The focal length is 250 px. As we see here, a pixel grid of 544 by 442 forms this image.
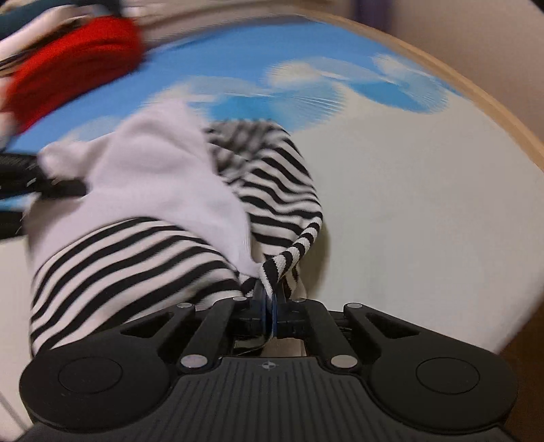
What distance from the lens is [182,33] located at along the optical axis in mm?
909

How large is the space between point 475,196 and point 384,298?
220 millimetres

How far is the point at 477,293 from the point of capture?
0.19 metres

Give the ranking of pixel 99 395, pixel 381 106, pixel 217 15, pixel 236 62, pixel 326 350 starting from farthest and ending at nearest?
pixel 217 15
pixel 236 62
pixel 381 106
pixel 326 350
pixel 99 395

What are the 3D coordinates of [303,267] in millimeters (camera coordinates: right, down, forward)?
(30, 36, 227)

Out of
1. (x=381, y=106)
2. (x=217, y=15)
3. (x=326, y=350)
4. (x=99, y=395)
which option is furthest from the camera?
(x=217, y=15)

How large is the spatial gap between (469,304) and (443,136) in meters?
0.30

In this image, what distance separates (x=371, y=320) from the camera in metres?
0.08

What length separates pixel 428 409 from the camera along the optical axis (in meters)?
0.04

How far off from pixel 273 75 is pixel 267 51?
20.0 cm

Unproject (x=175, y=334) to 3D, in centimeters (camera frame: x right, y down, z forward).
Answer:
(-3.0, 3.3, 7.1)

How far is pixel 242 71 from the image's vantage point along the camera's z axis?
20.47 inches

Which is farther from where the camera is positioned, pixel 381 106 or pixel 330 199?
pixel 381 106

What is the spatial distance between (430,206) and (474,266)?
0.296 ft

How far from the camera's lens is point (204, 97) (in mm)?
449

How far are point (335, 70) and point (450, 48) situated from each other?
764 mm

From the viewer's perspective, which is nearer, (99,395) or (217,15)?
(99,395)

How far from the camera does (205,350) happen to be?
0.202 feet

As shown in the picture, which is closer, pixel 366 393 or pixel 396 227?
pixel 366 393

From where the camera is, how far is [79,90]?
1.949ft

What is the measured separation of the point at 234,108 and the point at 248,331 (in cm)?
41.1

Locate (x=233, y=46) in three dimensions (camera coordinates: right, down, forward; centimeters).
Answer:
(-12.1, -58.6, 66.3)

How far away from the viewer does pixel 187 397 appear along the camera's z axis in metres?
0.04
